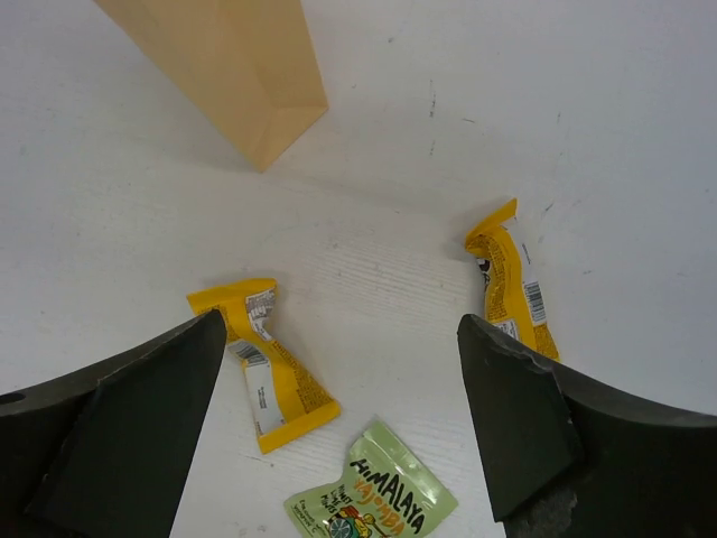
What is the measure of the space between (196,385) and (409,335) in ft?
0.779

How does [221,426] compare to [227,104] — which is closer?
[227,104]

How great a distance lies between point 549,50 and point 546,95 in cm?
4.0

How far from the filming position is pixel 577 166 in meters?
0.358

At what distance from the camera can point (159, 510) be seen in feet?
0.339

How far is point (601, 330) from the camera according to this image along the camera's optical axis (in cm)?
34.4

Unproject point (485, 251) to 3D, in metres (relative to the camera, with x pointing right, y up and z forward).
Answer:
(0.095, 0.018, 0.328)

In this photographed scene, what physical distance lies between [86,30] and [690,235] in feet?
1.765

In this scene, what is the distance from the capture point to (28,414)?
0.206ft

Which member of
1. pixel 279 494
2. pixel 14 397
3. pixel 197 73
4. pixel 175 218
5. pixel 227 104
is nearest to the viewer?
pixel 14 397

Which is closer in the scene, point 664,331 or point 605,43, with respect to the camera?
point 664,331

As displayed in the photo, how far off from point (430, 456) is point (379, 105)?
28.6 centimetres

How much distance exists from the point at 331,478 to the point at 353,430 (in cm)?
4.0

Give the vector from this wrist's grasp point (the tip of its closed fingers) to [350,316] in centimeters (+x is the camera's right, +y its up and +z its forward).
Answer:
(-0.1, -1.6, 20.0)

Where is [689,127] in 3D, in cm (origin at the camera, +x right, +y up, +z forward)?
(27.4, 12.3, 35.9)

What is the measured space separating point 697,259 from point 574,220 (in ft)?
0.337

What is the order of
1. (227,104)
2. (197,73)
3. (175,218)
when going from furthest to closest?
(175,218) > (227,104) > (197,73)

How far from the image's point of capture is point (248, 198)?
36.1 centimetres

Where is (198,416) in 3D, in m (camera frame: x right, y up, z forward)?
(-0.047, -0.041, 0.128)

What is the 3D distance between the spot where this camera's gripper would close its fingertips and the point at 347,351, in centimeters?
20.2

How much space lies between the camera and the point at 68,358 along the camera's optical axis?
0.351 meters

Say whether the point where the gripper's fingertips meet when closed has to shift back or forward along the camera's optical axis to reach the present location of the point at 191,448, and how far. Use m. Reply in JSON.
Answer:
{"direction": "back", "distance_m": 0.026}

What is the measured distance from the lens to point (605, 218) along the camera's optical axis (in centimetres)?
35.3

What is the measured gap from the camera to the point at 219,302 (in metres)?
0.317

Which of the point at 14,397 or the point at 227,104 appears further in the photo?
the point at 227,104

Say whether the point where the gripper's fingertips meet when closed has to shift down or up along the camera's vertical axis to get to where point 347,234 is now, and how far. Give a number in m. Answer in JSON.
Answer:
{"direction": "up", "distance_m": 0.050}

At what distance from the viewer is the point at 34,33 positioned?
1.245 ft
